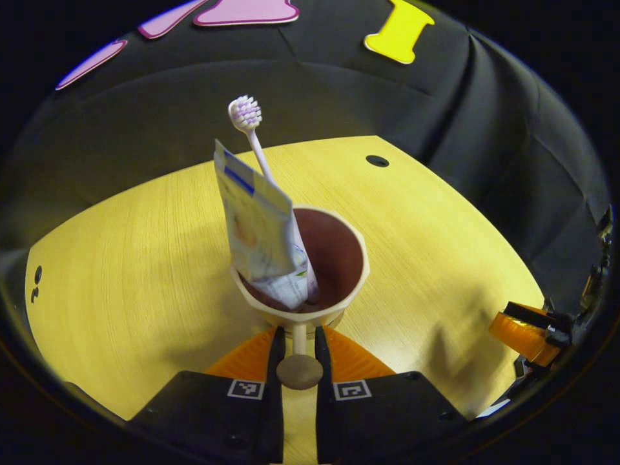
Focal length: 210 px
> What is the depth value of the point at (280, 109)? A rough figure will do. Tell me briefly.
Depth: 302 millimetres.
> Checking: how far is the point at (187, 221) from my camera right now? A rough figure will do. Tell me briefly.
It's 253 millimetres away.
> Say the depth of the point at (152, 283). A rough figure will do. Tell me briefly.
Roughly 189 millimetres from the viewpoint.
